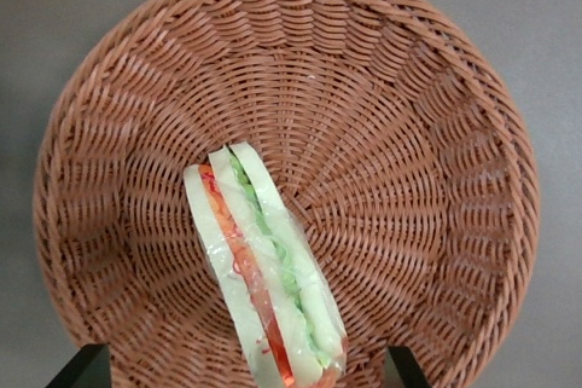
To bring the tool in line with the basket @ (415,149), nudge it right.
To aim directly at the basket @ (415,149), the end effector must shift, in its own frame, up.
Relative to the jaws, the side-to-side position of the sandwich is 0.3 cm right.
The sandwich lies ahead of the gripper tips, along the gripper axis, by 7.7 cm.
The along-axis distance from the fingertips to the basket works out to 14.6 cm.
